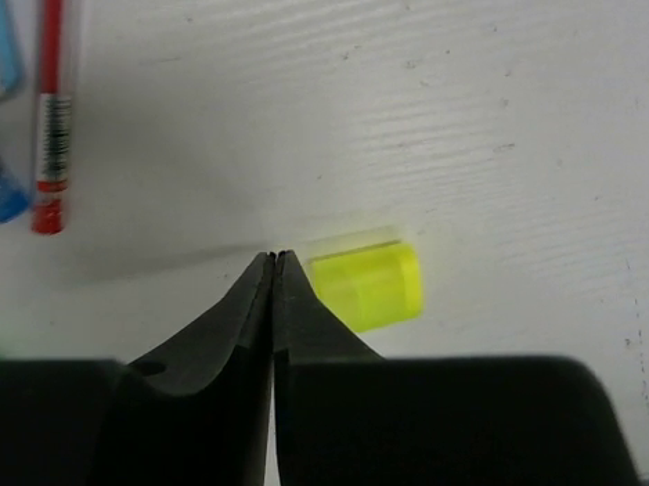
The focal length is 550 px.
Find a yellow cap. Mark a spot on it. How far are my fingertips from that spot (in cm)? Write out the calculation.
Where the fingertips would meet: at (276, 263), depth ≈ 14.9 cm
Yellow cap: at (371, 285), depth ≈ 16.6 cm
Ahead = object depth - fingertip depth = 16.6 - 14.9 = 1.7 cm
Right of the fingertips ≈ 2.8 cm
Down from the fingertips ≈ 0.9 cm
Distance = √(ahead² + right² + down²) = √(1.7² + 2.8² + 0.9²) = 3.4 cm
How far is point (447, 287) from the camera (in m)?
0.188
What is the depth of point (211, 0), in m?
0.134
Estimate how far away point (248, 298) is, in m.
0.107
